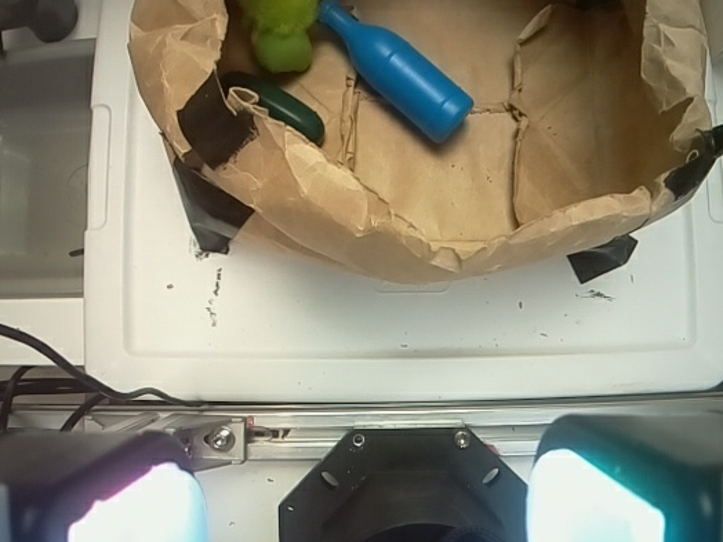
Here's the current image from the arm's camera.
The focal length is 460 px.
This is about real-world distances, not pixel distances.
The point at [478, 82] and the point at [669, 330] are 7.8 in apart.
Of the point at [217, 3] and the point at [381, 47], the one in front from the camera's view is the point at [217, 3].
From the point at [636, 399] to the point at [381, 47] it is 10.5 in.
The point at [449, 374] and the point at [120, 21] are 12.8 in apart.
